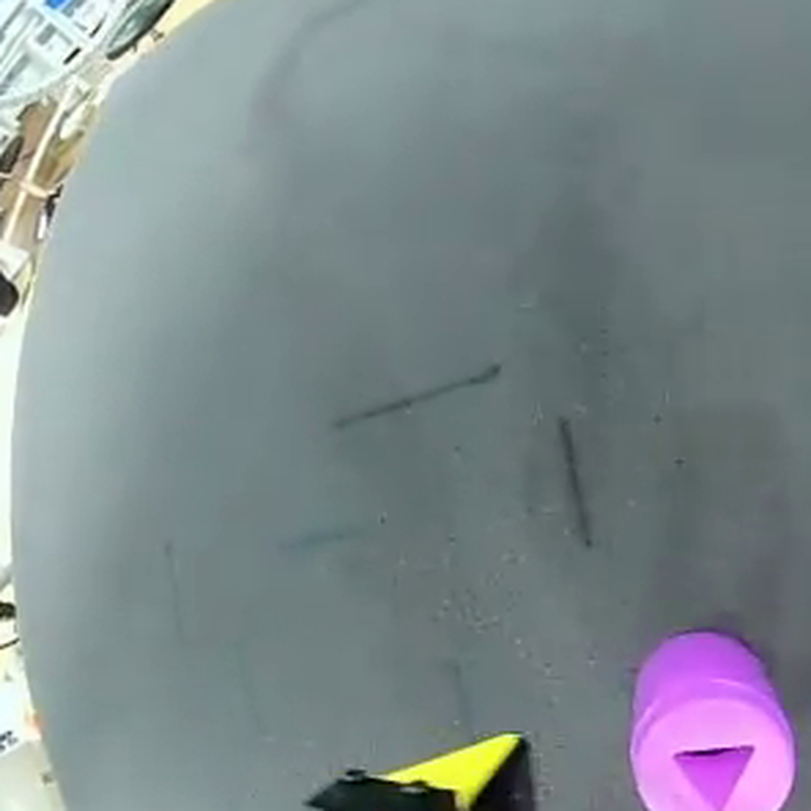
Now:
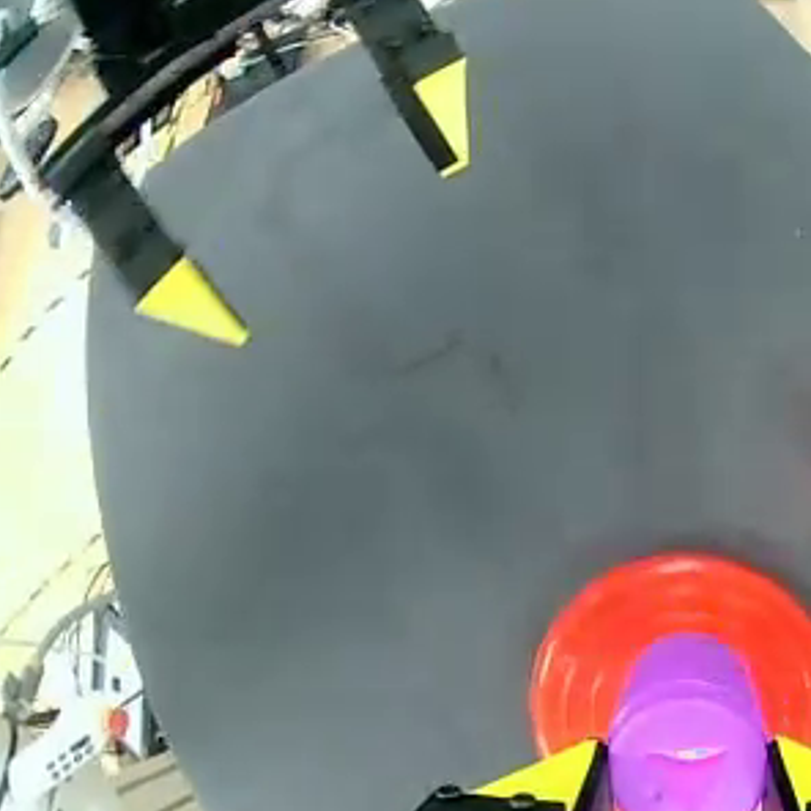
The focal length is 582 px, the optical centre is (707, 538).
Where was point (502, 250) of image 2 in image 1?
[618, 197]
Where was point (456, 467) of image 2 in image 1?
[439, 652]
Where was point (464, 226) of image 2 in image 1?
[552, 136]
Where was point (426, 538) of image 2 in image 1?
[375, 759]
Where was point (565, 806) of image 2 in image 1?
on the gripper
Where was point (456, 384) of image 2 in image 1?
[462, 476]
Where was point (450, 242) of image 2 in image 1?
[517, 164]
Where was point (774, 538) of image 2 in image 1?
out of view
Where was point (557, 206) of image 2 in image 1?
[748, 136]
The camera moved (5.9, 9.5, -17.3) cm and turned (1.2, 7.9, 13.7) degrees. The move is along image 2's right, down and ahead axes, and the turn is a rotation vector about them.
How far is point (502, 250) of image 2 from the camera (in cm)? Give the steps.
In image 1: (618, 197)
Lens distortion: too large to triangulate
Depth by eye: about 31.9 cm
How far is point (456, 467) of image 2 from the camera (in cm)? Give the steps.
In image 1: (439, 652)
Lens distortion: too large to triangulate
Depth by eye: about 31.0 cm
